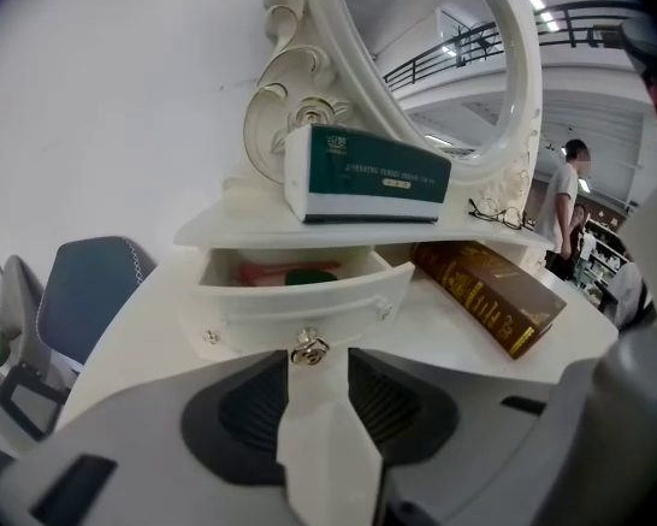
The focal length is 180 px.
Estimate how far from the lens pixel (468, 309) is. Give it in cm. Round it. Reply in plain English. Looking through the camera, pixel (468, 309) is about 20 cm away.
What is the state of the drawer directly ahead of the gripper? The drawer is pulled open.
Which has more distance from the camera: pixel (415, 165) or pixel (252, 160)? Reply in plain English. From the camera's viewpoint, the farther of pixel (252, 160) and pixel (415, 165) is pixel (252, 160).
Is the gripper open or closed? It is open.
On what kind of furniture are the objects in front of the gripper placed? They are on a white dressing table with ornate carved decoration.
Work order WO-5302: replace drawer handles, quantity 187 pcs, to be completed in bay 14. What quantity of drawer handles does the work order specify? 187 pcs
In three-dimensional space, how far apart are pixel (415, 165) and the tabletop near (451, 324)? Give it in cm. Round it. Reply in plain English. The Euclidean distance from pixel (415, 165) to the tabletop near (451, 324) measures 18 cm.
From where this photo was taken, how far away is the tabletop near (451, 324)? Give it in cm. Round it. Reply in plain English. From where the picture was taken, the tabletop near (451, 324) is about 19 cm away.
